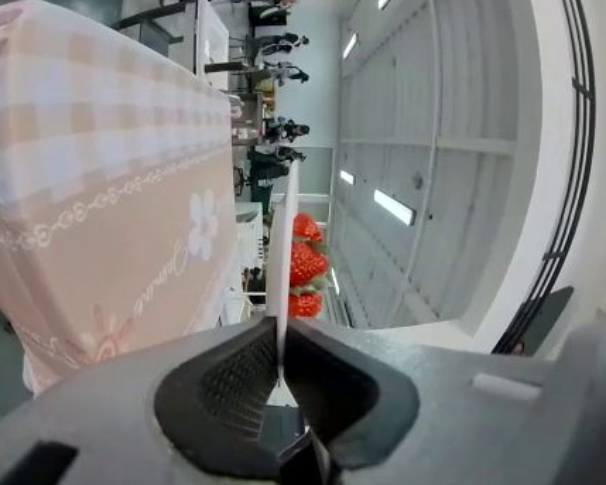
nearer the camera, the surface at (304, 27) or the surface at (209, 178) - The surface at (209, 178).
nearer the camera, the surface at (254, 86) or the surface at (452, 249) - The surface at (452, 249).
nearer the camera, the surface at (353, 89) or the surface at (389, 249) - The surface at (389, 249).
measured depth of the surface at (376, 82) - 3.43 metres.
